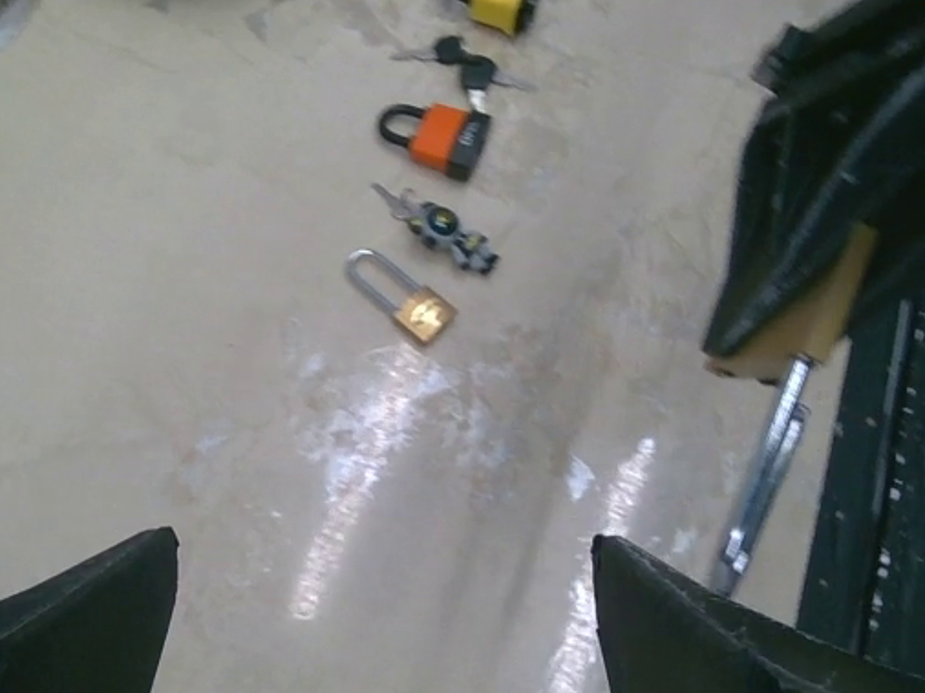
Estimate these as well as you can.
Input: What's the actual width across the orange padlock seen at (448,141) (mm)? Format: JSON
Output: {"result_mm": 41}
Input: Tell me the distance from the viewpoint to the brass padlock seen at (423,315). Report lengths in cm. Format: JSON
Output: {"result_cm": 42.7}
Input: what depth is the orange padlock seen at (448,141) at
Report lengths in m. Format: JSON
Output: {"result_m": 0.453}
